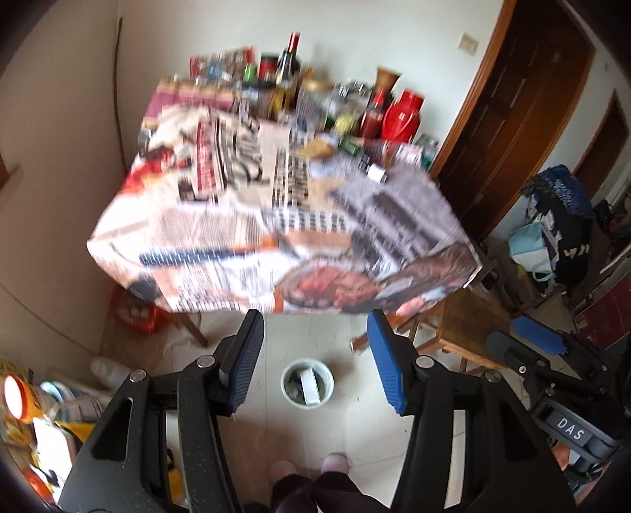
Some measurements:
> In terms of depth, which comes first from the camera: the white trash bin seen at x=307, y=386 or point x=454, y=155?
It's the white trash bin seen at x=307, y=386.
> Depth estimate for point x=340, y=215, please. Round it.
Maybe 17 inches.
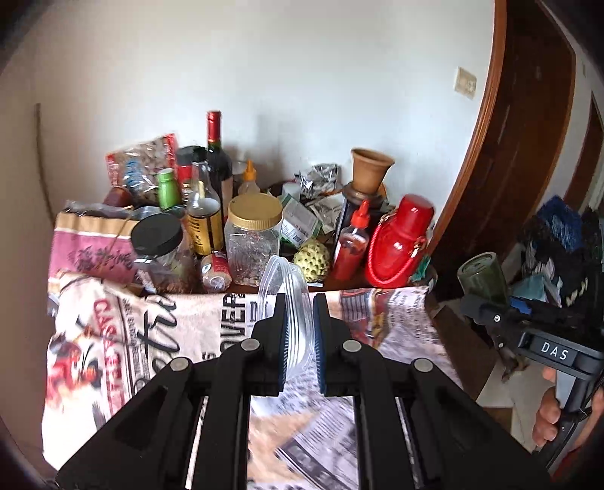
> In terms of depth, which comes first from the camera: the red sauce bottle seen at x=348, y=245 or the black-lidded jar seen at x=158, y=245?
It's the black-lidded jar.
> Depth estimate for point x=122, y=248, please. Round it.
Maybe 14 inches.
